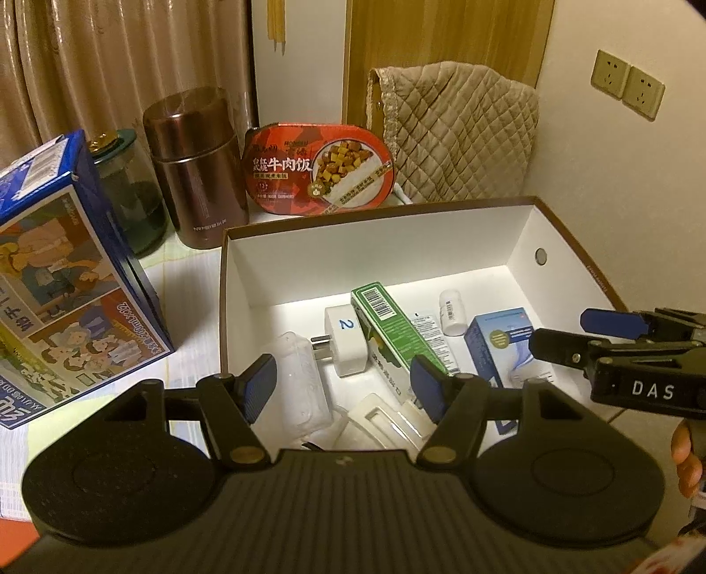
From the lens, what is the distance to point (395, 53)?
1.425 ft

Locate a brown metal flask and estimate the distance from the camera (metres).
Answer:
(199,168), 0.338 metres

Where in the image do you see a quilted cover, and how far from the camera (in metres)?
(459, 133), 0.520 metres

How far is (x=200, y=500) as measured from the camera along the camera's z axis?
0.146ft

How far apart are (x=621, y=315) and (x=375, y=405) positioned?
214mm

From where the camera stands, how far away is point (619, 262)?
21.79 inches

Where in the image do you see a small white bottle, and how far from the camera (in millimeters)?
(452,309), 330 millimeters

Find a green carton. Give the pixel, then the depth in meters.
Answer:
(388, 327), 0.276 meters

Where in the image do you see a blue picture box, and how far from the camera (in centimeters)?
[66, 287], 18.6 centimeters

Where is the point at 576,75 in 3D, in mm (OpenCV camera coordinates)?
(508, -452, 480)

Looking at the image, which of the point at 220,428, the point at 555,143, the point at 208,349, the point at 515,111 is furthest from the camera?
the point at 555,143

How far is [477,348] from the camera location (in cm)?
30.8

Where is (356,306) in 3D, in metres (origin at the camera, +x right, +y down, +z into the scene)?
(0.011, 0.023, 0.303)

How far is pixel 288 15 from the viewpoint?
56.2 centimetres

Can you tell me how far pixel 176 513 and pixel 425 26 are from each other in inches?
24.00

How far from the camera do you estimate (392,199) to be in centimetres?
48.9

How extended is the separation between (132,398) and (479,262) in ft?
1.29

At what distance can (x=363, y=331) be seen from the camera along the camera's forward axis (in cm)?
30.7

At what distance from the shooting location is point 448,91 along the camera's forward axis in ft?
1.54

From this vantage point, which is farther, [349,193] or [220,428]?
[349,193]

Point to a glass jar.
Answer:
(128, 190)

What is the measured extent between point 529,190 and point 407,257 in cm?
61.1

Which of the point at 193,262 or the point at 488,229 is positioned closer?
the point at 488,229
